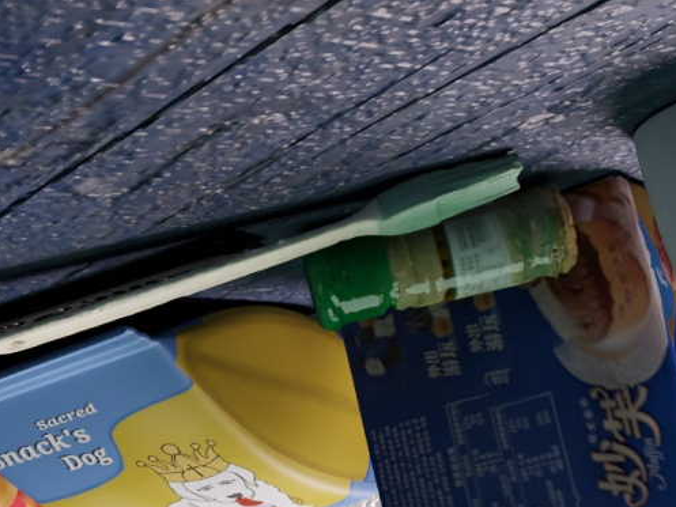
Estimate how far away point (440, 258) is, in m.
0.498
